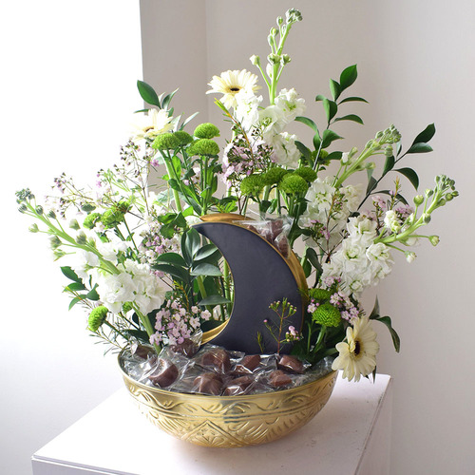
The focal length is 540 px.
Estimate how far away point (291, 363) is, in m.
0.84
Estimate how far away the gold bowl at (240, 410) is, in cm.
80.0
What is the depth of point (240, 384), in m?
0.81
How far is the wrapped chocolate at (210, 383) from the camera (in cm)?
79.9
